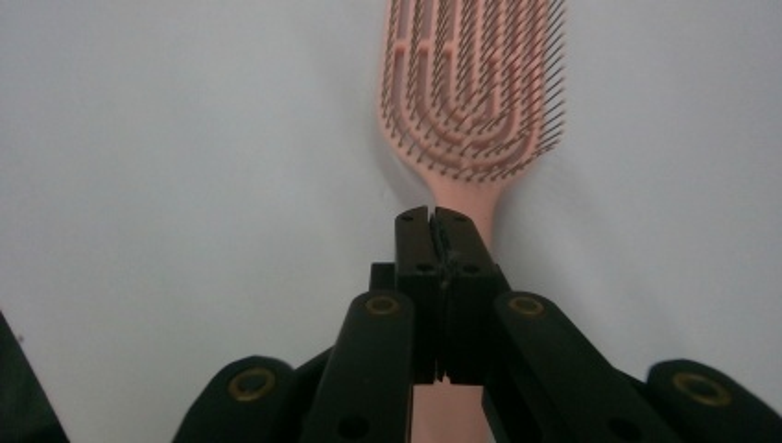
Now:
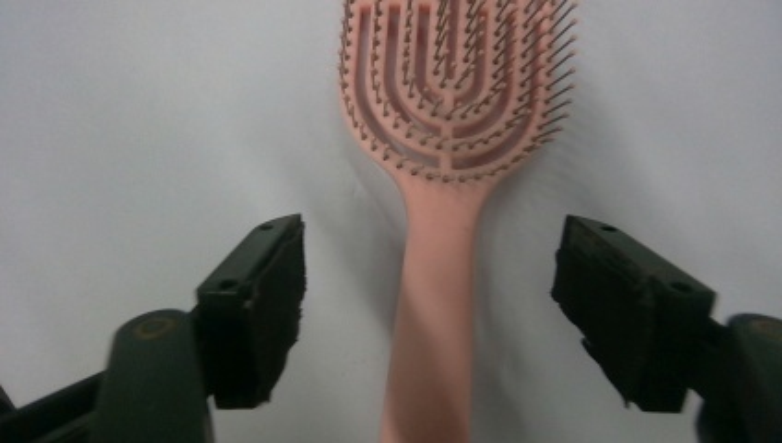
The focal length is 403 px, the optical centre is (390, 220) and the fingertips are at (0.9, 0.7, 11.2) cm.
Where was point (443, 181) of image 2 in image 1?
[466, 180]
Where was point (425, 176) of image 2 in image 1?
[451, 176]
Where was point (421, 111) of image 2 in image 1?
[447, 127]
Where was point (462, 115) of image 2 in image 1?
[478, 132]
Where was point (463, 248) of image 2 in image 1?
[486, 233]
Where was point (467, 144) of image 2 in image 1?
[483, 154]
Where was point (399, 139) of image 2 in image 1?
[429, 147]
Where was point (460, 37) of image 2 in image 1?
[475, 75]
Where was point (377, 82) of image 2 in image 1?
[410, 104]
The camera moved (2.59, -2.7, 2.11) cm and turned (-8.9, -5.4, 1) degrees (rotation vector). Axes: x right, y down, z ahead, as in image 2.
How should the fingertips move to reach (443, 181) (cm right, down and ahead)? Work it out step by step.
Same point in image 1: (466, 180)
Lens distortion: small
With the camera's turn undone = (466, 180) rotated by (8.9, 5.4, -1) degrees = (508, 112)
Parallax in y = 112 - 181 = -69 px
Pixels from centre = 112 - 220 = -108 px
Depth = (focal length × move down - pixels from centre × move ahead) / parallax = (403 × (-2.7) - (-108) × 2.11) / (-69) = (-1088.1 - (-227.88)) / (-69) = -860.22 / (-69) = 12.5 cm
Right of the camera = (x - centre x) × depth / focal length = (443 - 390) × 12.5 / 403 = 1.6 cm
Down from the camera = (y - centre y) × depth / focal length = (181 - 220) × 12.5 / 403 = -1.2 cm
Offset = (right, down, depth) - fingertips = (1.6, -1.2, 12.5) - (0.9, 0.7, 11.2) = (0.7, -1.9, 1.3) cm
Between the fingers? no
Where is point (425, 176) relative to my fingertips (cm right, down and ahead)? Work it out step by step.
Same point in image 1: (451, 176)
Lens distortion: small
With the camera's turn undone = (451, 176) rotated by (8.9, 5.4, -1) degrees = (492, 108)
Parallax in y = 108 - 176 = -68 px
Pixels from centre = 108 - 220 = -112 px
Depth = (focal length × move down - pixels from centre × move ahead) / parallax = (403 × (-2.7) - (-112) × 2.11) / (-68) = (-1088.1 - (-236.32)) / (-68) = -851.78 / (-68) = 12.5 cm
Right of the camera = (x - centre x) × depth / focal length = (425 - 390) × 12.5 / 403 = 1.1 cm
Down from the camera = (y - centre y) × depth / focal length = (176 - 220) × 12.5 / 403 = -1.4 cm
Offset = (right, down, depth) - fingertips = (1.1, -1.4, 12.5) - (0.9, 0.7, 11.2) = (0.2, -2.1, 1.3) cm
Between the fingers? no
